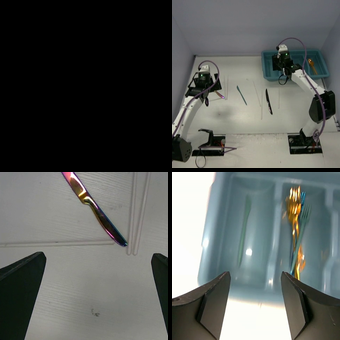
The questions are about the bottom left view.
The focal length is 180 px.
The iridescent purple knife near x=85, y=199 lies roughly 18 cm from the fingertips.
